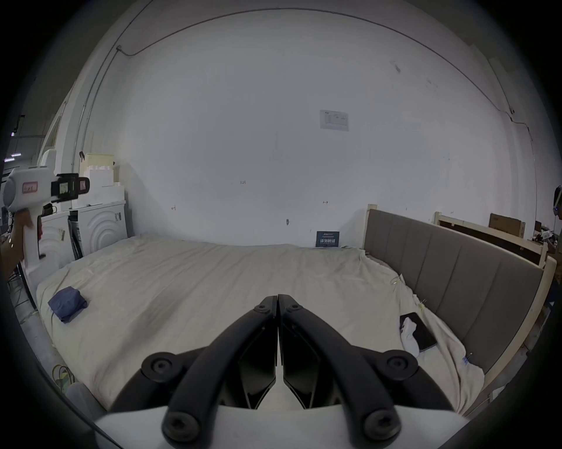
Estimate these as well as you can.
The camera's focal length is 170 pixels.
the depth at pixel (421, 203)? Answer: 44.2 inches.
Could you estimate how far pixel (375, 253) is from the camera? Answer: 35.7 inches.
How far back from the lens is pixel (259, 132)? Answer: 43.3 inches.
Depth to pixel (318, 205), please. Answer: 46.4 inches.
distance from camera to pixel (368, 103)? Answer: 39.1 inches.
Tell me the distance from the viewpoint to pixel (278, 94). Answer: 40.5 inches.
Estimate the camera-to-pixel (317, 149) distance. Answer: 43.5 inches.
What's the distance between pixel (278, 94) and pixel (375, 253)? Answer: 52.2 inches.
